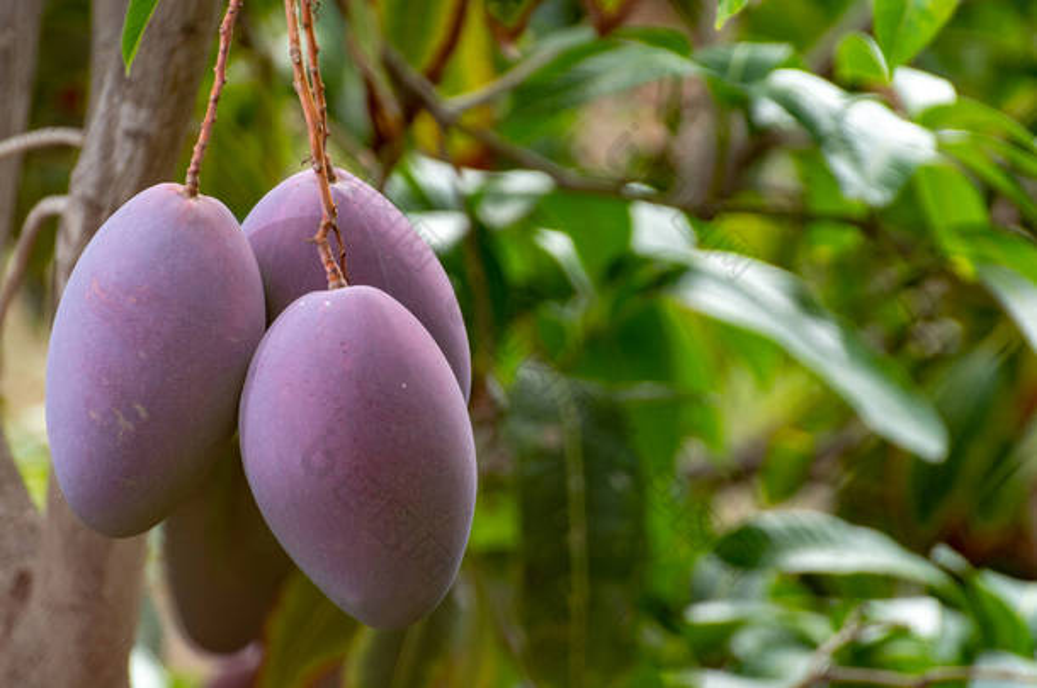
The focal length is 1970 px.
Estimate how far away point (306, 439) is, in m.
0.63
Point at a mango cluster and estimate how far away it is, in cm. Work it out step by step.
Location: (267, 405)
Opposite edges: (114, 214), (434, 605)
Apparent span = sqrt((434 - 114)**2 + (605 - 214)**2) = 505 px
Physical span ~ 16.6 cm
Depth = focal length * physical span / apparent span = 1970 * 16.6 / 505 = 64.8 cm
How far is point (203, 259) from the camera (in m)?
0.65
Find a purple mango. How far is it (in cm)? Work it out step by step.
Location: (152, 357)
Opposite edges: (107, 534), (189, 201)
Apparent span = sqrt((189 - 107)**2 + (534 - 201)**2) = 343 px
Physical span ~ 11.3 cm
Depth = focal length * physical span / apparent span = 1970 * 11.3 / 343 = 64.9 cm
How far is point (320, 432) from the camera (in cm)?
63.5
